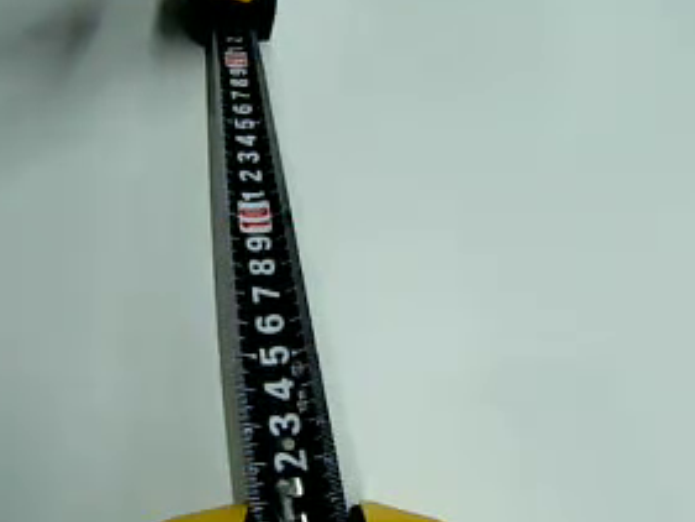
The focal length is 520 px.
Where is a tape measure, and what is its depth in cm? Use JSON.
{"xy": [295, 498], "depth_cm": 11.1}
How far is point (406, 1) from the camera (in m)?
0.294
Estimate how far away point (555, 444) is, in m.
0.138
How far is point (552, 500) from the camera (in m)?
0.127
